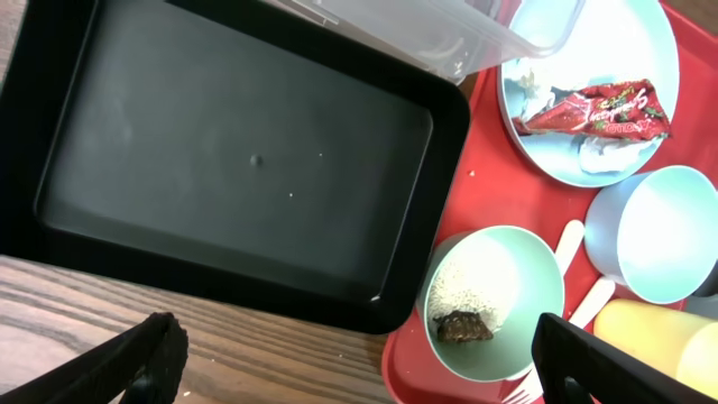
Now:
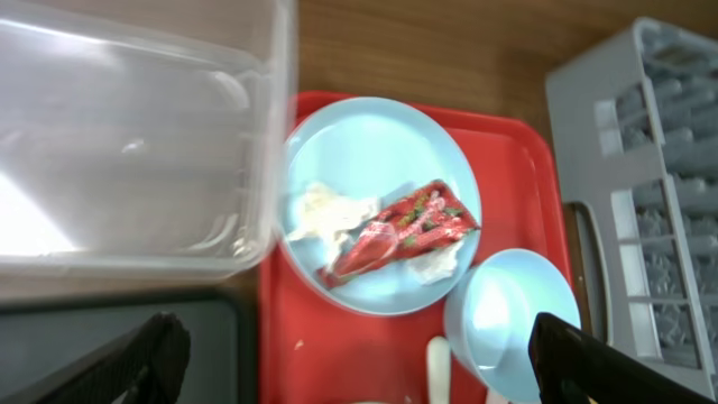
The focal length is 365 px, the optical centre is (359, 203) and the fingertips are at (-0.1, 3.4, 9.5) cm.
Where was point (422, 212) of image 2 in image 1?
[621, 104]
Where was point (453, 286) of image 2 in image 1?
[616, 182]
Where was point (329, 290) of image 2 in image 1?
[518, 135]
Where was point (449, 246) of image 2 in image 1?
[637, 142]
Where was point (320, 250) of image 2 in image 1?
[519, 101]
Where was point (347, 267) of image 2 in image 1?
[537, 124]
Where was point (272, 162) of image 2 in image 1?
out of view
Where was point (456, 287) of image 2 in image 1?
[618, 184]
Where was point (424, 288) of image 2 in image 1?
[584, 174]
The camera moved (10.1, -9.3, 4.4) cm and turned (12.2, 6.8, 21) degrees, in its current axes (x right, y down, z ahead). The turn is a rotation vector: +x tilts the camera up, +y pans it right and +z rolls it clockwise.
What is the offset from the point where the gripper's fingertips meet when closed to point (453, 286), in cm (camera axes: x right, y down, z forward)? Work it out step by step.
In image 1: (616, 182)
Lens distortion: small
Corrected for the turn = (616, 182) rotated by (-12.2, -6.8, -21) degrees = (545, 181)
Parallax in y = 181 - 286 = -105 px
Pixels from centre = 181 - 203 = -22 px
Depth = (focal length × move down - pixels from centre × move ahead) / parallax = (365 × (-9.3) - (-22) × 4.4) / (-105) = (-3394.5 - (-96.8)) / (-105) = -3297.7 / (-105) = 31.4 cm
Right of the camera = (x - centre x) × depth / focal length = (453 - 359) × 31.4 / 365 = 8.1 cm
Down from the camera = (y - centre y) × depth / focal length = (286 - 203) × 31.4 / 365 = 7.1 cm
From the fingertips = (right, down, depth) - fingertips = (8.1, 7.1, 31.4) - (-0.1, 3.4, 9.5) = (8.2, 3.7, 21.9) cm
Between the fingers? no
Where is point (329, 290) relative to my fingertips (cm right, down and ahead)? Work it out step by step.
In image 1: (518, 135)
Lens distortion: small
Corrected for the turn = (518, 135) rotated by (-12.2, -6.8, -21) degrees = (447, 172)
Parallax in x = 447 - 329 = 118 px
Pixels from centre = 447 - 359 = 88 px
Depth = (focal length × move right - pixels from centre × move ahead) / parallax = (365 × 10.1 - 88 × 4.4) / 118 = (3686.5 - 387.2) / 118 = 3299.3 / 118 = 28.0 cm
Right of the camera = (x - centre x) × depth / focal length = (329 - 359) × 28.0 / 365 = -2.3 cm
Down from the camera = (y - centre y) × depth / focal length = (290 - 203) × 28.0 / 365 = 6.7 cm
From the fingertips = (right, down, depth) - fingertips = (-2.3, 6.7, 28.0) - (-0.1, 3.4, 9.5) = (-2.2, 3.3, 18.5) cm
Between the fingers? no
